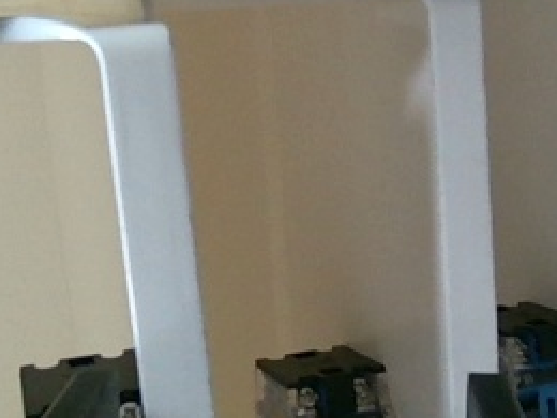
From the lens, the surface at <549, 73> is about 23.9 cm away.
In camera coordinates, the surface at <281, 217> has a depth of 28.6 cm.
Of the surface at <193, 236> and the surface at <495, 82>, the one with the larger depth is the surface at <495, 82>.
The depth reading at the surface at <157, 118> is 14.3 cm.
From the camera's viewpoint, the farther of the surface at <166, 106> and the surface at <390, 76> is the surface at <390, 76>.
